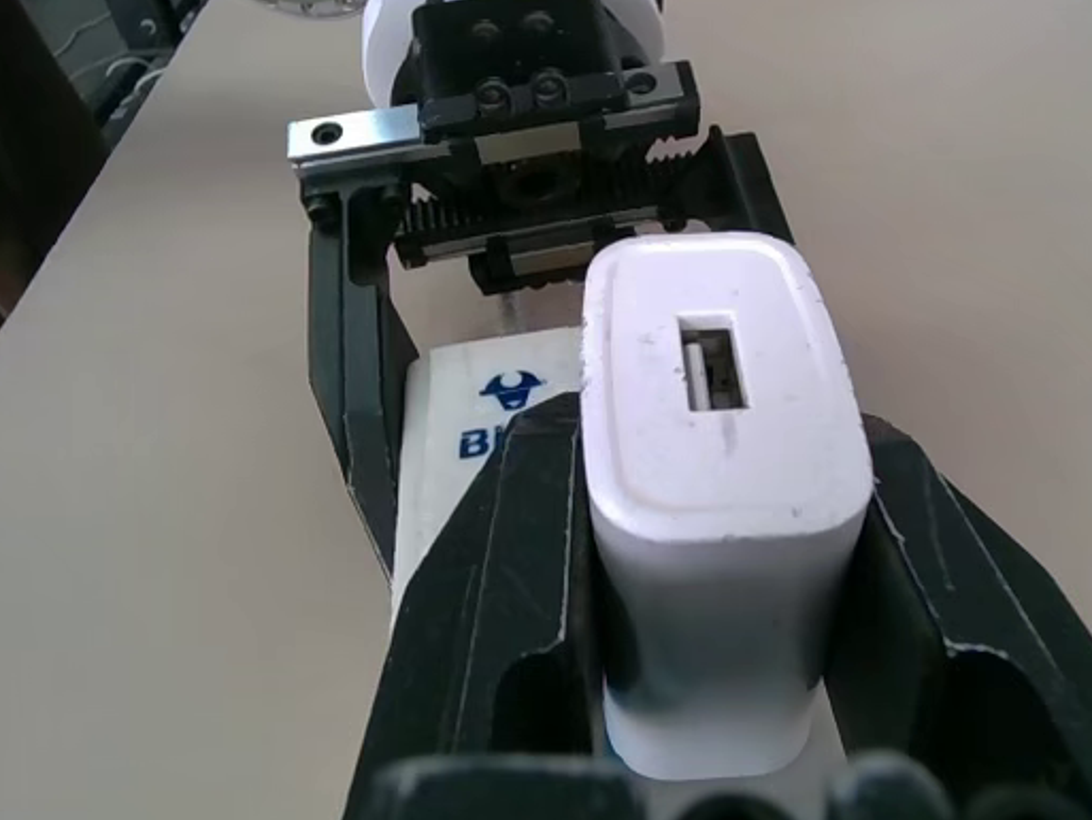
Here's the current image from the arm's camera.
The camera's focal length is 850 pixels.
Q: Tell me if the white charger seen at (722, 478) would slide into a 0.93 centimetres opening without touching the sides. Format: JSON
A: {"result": false}
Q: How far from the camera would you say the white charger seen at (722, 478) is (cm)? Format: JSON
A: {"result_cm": 6.8}
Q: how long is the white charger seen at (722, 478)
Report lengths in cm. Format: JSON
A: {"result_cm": 5.8}
